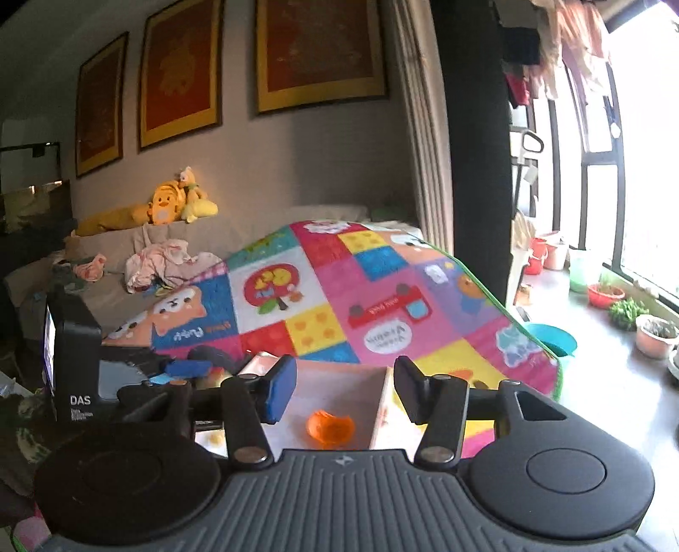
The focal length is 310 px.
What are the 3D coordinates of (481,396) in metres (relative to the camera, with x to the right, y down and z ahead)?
(0.041, 0.033, 0.084)

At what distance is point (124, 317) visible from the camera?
1.043 metres

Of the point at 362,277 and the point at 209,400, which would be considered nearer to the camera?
the point at 209,400

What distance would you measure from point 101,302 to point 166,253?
1.330ft

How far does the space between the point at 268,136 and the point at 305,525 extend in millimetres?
1711

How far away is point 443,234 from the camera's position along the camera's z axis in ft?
3.625

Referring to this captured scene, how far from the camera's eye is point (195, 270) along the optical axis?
123.8 cm

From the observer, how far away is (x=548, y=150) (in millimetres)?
2869

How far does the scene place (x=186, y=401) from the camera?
3.00 inches

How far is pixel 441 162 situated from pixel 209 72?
145.1 cm

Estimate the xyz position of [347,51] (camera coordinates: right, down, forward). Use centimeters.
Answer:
(1.9, -117.0, 126.7)

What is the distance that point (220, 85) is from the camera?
4.748 ft

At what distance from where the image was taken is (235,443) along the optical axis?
59 millimetres

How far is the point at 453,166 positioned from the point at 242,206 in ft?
3.606

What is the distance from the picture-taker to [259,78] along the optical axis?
4.570ft

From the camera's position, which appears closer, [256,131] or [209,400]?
[209,400]

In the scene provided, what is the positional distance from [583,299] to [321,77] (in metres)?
2.393

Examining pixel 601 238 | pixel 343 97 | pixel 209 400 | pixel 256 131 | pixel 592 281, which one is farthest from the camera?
pixel 601 238

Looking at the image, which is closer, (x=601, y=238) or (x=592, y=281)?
(x=592, y=281)

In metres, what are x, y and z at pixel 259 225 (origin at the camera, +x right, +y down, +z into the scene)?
(-0.393, -0.279, 1.416)

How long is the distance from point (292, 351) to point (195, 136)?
1.601 m

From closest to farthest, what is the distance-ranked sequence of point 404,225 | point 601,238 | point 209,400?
point 209,400
point 404,225
point 601,238

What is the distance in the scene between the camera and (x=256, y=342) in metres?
0.597
